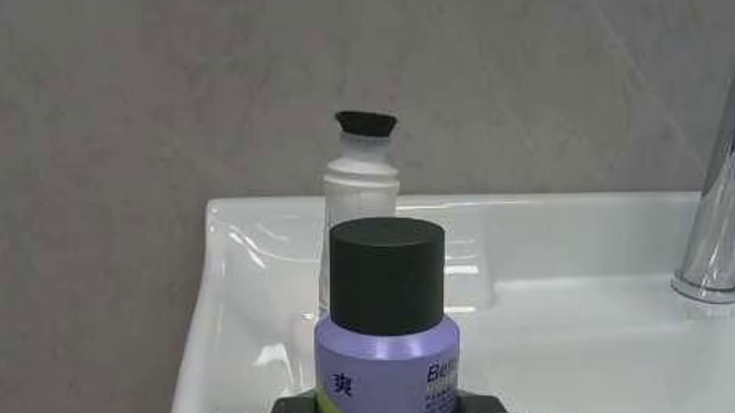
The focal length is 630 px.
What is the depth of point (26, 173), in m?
0.46
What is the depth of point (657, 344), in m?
0.44
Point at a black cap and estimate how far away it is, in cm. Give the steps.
Location: (356, 122)
Edge pixels: (336, 121), (393, 127)
Size in the image = sqrt((393 - 336)**2 + (127 - 121)**2) = 57 px
True size ~ 2.9 cm
Depth = focal length * true size / size in the image = 630 * 2.9 / 57 = 32.1 cm
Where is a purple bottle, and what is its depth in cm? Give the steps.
Location: (388, 344)
Edge pixels: (316, 341), (458, 341)
Size in the image = 458 - 316 = 142 px
True size ~ 4.6 cm
Depth = focal length * true size / size in the image = 630 * 4.6 / 142 = 20.4 cm
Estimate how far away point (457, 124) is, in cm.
49.8
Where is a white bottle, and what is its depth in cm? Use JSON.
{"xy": [359, 181], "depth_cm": 31.7}
